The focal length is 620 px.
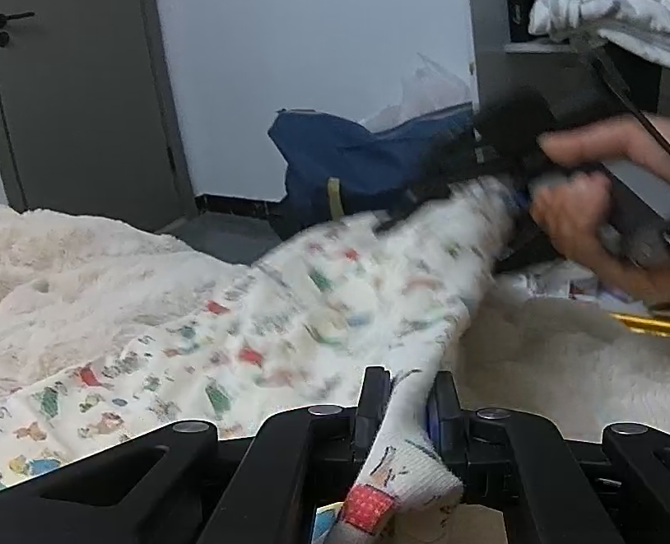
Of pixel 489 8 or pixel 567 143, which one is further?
pixel 489 8

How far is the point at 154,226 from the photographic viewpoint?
2570mm

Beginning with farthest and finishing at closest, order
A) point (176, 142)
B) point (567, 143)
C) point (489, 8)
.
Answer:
point (176, 142), point (489, 8), point (567, 143)

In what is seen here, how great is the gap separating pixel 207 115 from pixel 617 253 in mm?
2333

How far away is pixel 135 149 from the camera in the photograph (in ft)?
7.952

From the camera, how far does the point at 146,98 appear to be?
240.5cm

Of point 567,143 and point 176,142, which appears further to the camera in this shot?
point 176,142

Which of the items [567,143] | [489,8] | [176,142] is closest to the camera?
[567,143]

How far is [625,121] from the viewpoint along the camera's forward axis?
1.013ft

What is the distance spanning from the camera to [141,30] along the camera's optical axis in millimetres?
2319

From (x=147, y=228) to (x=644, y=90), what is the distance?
2.026 m

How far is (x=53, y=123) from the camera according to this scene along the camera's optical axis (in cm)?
210.0

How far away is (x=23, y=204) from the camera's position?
2.074 metres

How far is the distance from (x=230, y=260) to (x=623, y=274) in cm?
199.5

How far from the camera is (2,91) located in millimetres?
1916

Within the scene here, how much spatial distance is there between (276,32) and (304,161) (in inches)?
30.95

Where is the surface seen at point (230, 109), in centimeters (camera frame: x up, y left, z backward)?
(62.5, 41.6, -235.1)

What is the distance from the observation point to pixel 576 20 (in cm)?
106.7

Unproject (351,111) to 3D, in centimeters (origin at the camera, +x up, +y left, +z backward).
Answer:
(53.0, -5.0, -201.5)

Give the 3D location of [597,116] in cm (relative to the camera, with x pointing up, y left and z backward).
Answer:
(9.2, -15.4, -33.7)

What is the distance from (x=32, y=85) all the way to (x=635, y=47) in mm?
1964

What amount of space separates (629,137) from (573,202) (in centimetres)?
4.8
